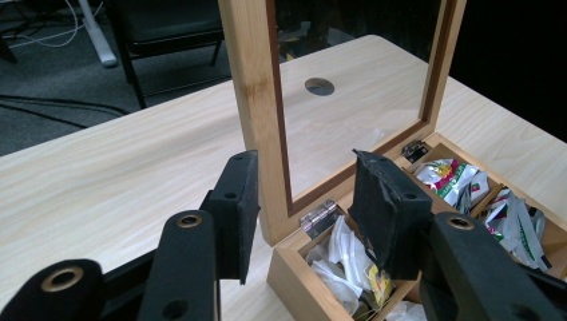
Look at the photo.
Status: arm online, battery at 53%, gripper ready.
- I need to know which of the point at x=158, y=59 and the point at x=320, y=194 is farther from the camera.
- the point at x=158, y=59
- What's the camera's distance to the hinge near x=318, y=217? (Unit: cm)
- 23.3 cm
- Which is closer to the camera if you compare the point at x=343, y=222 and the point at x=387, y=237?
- the point at x=387, y=237
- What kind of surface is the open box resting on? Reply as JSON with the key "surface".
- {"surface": "light wood-effect table"}
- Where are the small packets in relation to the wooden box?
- Inside its compartments
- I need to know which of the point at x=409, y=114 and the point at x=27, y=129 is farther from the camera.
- the point at x=27, y=129
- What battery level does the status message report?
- The battery level is reported as 53%.
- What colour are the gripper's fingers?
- Black
